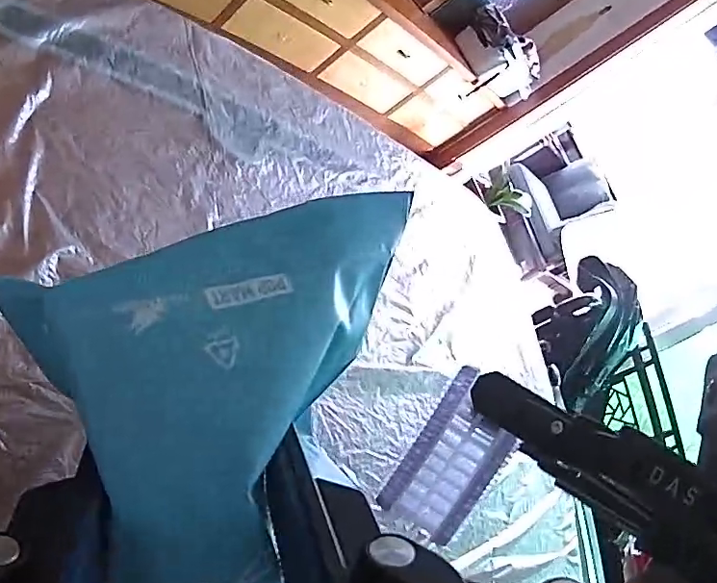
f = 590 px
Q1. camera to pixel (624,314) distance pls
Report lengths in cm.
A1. Around 193.3 cm.

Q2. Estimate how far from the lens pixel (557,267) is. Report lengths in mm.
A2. Around 3041 mm.

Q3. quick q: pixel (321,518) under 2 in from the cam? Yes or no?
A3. No.

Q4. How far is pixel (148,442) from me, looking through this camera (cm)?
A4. Around 8.6 cm.

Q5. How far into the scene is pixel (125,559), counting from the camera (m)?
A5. Around 0.082 m.

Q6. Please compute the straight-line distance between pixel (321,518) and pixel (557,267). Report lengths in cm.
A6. Around 315.3 cm.

